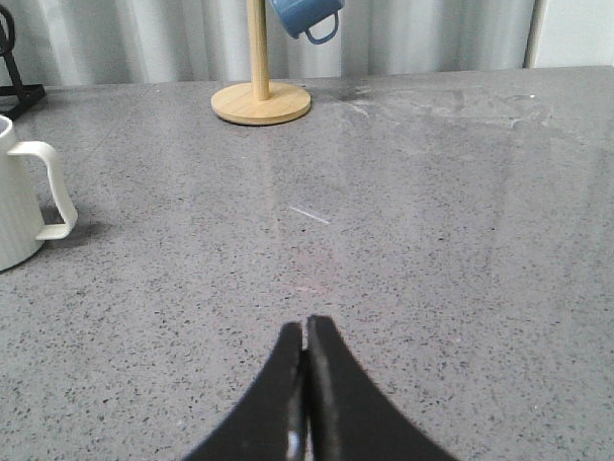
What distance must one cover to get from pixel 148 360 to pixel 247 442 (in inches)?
9.53

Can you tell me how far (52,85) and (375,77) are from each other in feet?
1.60

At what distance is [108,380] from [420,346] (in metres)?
0.18

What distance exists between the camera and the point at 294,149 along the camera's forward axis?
533mm

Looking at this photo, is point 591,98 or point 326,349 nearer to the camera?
point 326,349

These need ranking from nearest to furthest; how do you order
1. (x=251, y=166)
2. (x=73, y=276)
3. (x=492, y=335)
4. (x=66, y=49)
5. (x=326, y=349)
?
(x=326, y=349)
(x=492, y=335)
(x=73, y=276)
(x=251, y=166)
(x=66, y=49)

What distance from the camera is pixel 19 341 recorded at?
0.31 metres

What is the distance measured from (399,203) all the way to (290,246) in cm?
11.1

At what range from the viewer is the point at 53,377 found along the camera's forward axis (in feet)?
0.93

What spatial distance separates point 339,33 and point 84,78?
1.277 feet

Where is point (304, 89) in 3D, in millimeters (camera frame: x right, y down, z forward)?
(-3, -198, 700)

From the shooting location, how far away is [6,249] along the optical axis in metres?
0.36

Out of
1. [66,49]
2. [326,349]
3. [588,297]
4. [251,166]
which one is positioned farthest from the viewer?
[66,49]

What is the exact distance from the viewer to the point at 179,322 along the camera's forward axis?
31.6 cm

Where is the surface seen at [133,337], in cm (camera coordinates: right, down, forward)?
(-10.6, 6.5, 30.6)

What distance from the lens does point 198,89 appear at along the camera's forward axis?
71.4 centimetres

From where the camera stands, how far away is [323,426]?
3.05 inches

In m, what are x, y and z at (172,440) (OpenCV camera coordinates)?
(-0.066, 0.103, 0.248)

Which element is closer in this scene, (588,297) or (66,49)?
(588,297)

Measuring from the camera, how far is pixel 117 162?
0.52m

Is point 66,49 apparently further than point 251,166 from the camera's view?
Yes

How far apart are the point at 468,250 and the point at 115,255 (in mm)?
265

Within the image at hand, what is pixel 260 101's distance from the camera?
62.3 cm
